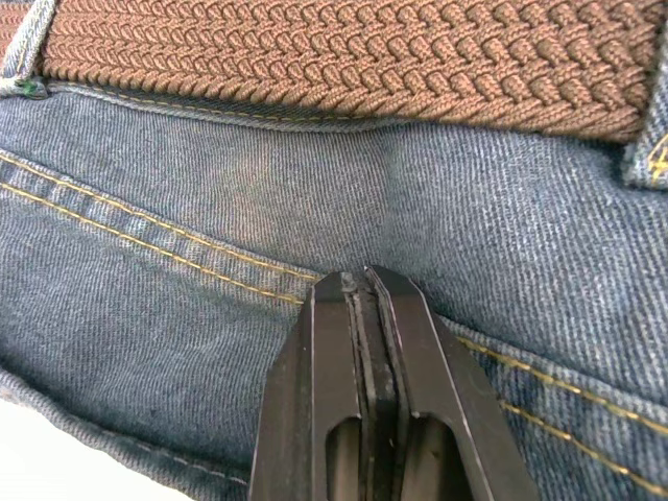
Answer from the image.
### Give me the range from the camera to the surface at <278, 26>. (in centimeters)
10.2 centimeters

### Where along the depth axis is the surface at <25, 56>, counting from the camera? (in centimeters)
13.8 centimeters

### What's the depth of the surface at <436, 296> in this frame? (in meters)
0.085 meters

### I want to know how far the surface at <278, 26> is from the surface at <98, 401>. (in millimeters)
104 millimeters

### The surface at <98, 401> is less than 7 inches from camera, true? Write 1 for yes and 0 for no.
1

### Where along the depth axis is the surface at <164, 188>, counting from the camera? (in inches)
4.6 inches

